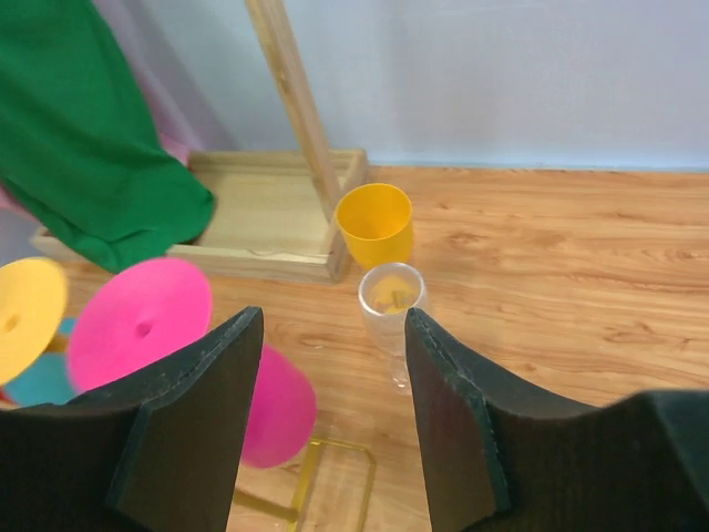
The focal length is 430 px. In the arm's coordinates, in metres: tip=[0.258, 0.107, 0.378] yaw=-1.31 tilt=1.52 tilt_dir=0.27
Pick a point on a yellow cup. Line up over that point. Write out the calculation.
Yellow cup: pixel (372, 215)
Where the gripper would land: (416, 499)
Gap right in the picture ≈ -0.015 m
Gap up in the picture ≈ 0.279 m
Picture right, in the arm's axes = (cos(yaw), sin(yaw)) = (cos(-1.31), sin(-1.31)) = (0.258, -0.966)
Picture up, in the arm's axes = (-sin(yaw), cos(yaw)) = (0.966, 0.258)
Move = gap right × picture right + gap up × picture up = -0.015 × (0.258, -0.966) + 0.279 × (0.966, 0.258) = (0.266, 0.086) m
Goal = tip + move = (0.258, 0.107) + (0.266, 0.086) = (0.524, 0.193) m
Length of the move = √(0.266² + 0.086²) = 0.280 m
Lined up before the move (within 0.02 m)? 0.280 ≥ 0.02, so no
